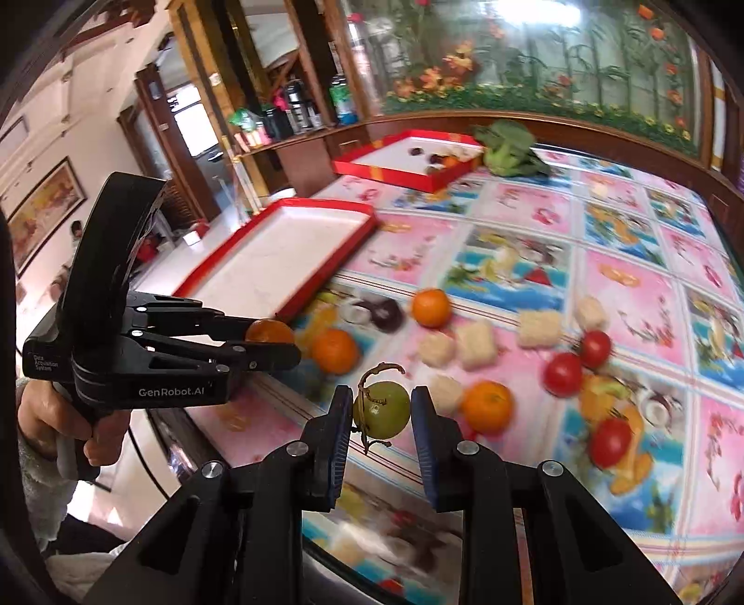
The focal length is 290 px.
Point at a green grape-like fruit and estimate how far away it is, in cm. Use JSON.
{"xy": [386, 421], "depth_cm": 11.5}
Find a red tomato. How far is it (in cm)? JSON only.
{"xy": [561, 377], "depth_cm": 17.0}
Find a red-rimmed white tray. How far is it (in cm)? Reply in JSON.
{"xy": [386, 160], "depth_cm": 56.0}
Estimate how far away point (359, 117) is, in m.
1.273
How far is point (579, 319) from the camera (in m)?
0.210
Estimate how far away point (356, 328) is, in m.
0.273
